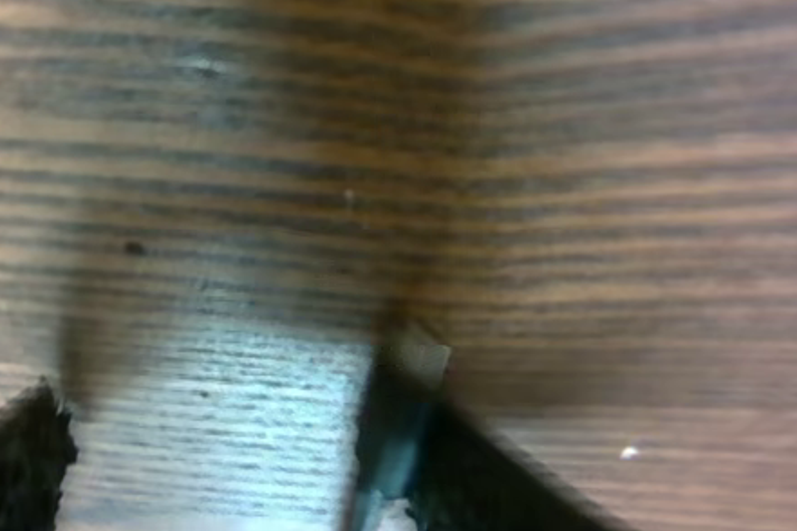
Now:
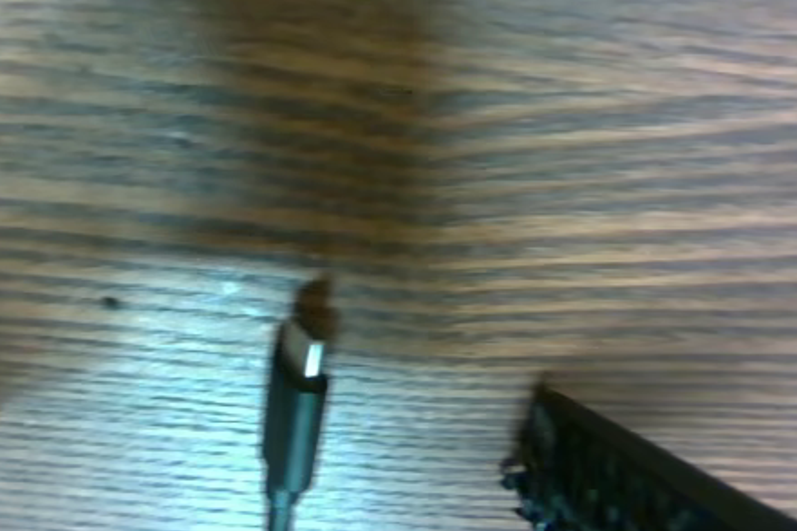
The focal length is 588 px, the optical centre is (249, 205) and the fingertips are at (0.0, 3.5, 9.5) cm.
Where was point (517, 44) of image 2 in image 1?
out of view
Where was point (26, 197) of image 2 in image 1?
[44, 138]
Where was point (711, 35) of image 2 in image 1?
out of view
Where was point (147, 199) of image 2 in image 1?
[171, 136]
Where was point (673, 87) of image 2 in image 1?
out of view
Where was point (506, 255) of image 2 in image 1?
[562, 189]
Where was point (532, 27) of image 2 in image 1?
out of view
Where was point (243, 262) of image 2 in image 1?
[271, 203]
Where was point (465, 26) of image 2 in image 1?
out of view
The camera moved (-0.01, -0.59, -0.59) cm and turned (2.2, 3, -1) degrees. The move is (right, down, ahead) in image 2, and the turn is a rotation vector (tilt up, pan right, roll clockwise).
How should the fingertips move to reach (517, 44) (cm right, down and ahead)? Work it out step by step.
Match in image 1: out of view, so can't triangulate
Estimated depth ≈ 7.7 cm
Right of the camera = (x − centre x) × depth / focal length = (517 − 249) × 7.7 / 588 = 3.5 cm
Down from the camera = (y − centre y) × depth / focal length = (44 − 205) × 7.7 / 588 = -2.1 cm
Offset = (right, down, depth) − fingertips = (3.5, -2.1, 7.7) − (0.0, 3.5, 9.5) = (3.5, -5.6, -1.8) cm
Is that point where the fingertips would close? no
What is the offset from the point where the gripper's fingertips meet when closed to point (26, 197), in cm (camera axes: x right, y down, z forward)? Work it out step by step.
Match in image 1: (44, 138)
Lens distortion: small
Corrected for the turn = (44, 138) rotated by (-2.2, -3, 1) degrees = (11, 156)
Shift in y = 156 − 197 = -41 px
Pixels from centre = 156 − 205 = -49 px
Depth = (focal length × move down − pixels from centre × move ahead) / shift = (588 × (-0.59) − (-49) × (-0.59)) / (-41) = (-346.92 − 28.91) / (-41) = -375.83 / (-41) = 9.2 cm
Right of the camera = (x − centre x) × depth / focal length = (26 − 249) × 9.2 / 588 = -3.5 cm
Down from the camera = (y − centre y) × depth / focal length = (197 − 205) × 9.2 / 588 = -0.1 cm
Offset = (right, down, depth) − fingertips = (-3.5, -0.1, 9.2) − (0.0, 3.5, 9.5) = (-3.5, -3.6, -0.3) cm
Is that point where the fingertips would close? no
